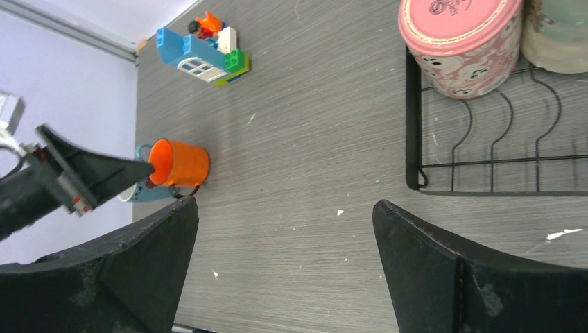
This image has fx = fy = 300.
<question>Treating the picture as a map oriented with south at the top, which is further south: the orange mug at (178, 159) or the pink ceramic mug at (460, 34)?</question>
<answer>The pink ceramic mug</answer>
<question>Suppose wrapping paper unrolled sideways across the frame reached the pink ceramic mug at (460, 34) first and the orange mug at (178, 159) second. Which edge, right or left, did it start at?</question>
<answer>Right</answer>
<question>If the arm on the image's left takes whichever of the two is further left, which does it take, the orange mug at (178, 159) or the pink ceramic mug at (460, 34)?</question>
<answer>The orange mug</answer>
